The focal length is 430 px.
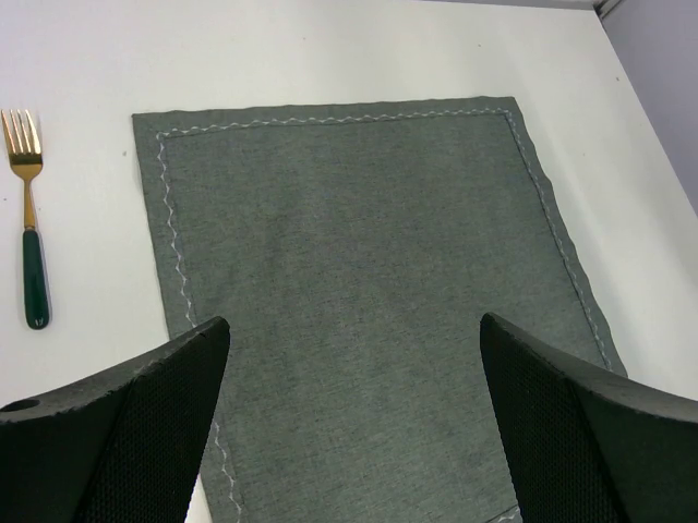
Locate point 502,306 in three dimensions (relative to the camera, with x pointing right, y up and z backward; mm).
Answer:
(169, -49, -492)

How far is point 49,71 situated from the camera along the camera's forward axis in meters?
0.41

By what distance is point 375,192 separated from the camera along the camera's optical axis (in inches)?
19.02

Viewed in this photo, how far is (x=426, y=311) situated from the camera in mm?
459

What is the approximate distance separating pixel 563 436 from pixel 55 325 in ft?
1.27

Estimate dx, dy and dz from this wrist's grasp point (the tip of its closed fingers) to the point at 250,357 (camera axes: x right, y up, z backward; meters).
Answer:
(-0.093, -0.067, -0.238)

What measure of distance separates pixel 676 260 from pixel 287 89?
59.3 cm

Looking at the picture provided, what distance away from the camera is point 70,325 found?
0.35 metres

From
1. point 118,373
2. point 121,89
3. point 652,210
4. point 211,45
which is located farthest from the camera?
point 652,210

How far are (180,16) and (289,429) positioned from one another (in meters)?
0.45

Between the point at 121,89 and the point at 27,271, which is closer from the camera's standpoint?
the point at 27,271

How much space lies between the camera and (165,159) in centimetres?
41.6

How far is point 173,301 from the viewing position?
0.38 meters

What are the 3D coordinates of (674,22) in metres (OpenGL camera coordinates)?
(0.519, 0.393, -0.689)

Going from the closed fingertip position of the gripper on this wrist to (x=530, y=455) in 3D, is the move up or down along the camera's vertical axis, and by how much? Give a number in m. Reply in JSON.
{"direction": "down", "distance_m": 0.029}

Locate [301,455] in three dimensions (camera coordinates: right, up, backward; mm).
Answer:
(-47, -169, -375)

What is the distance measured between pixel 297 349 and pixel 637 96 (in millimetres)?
713

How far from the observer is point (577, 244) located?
561 mm

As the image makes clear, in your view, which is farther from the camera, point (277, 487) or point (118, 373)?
point (277, 487)

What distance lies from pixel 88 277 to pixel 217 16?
0.33 metres

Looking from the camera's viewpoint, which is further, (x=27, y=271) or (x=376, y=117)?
(x=376, y=117)

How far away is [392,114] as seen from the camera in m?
0.53

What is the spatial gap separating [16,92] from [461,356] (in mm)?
502

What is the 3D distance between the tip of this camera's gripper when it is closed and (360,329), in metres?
0.28

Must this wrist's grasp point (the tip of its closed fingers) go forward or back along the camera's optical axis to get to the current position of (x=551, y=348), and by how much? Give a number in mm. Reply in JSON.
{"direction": "back", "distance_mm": 40}

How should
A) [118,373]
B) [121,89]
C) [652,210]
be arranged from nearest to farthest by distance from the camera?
[118,373] → [121,89] → [652,210]

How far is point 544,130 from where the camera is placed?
60.6 cm
